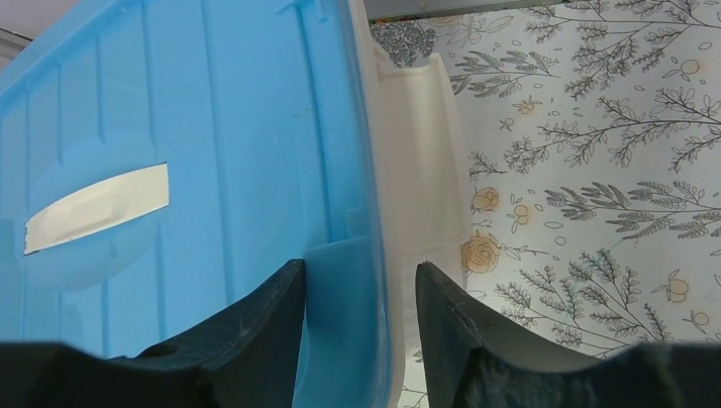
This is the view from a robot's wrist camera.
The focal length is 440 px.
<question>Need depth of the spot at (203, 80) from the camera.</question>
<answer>18.8 cm</answer>
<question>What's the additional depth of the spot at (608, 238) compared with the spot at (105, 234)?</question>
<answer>6.1 cm</answer>
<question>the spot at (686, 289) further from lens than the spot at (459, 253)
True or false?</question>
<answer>false</answer>
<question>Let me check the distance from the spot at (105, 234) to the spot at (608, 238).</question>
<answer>28.8 cm</answer>
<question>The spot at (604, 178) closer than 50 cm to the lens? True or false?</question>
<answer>true</answer>
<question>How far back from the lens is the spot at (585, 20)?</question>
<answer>29.4 cm</answer>
